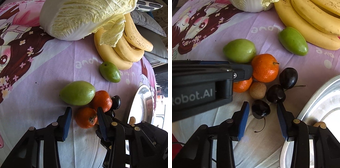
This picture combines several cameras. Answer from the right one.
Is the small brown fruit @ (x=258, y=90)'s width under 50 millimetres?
yes
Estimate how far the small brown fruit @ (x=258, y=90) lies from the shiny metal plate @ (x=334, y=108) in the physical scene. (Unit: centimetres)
14.8 centimetres
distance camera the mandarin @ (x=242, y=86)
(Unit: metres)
0.119 metres
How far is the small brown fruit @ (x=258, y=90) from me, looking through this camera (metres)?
0.123 metres
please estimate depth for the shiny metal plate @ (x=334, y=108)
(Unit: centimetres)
12.5 centimetres
